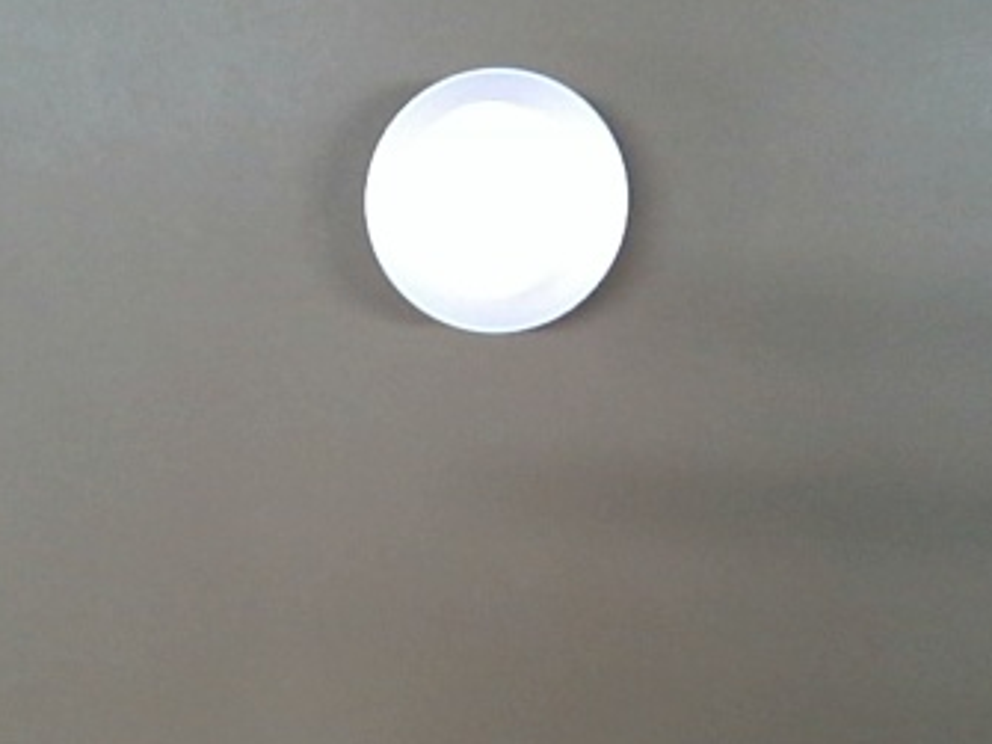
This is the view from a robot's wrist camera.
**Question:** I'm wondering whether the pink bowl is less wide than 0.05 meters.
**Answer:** no

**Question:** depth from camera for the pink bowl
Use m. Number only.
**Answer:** 0.564

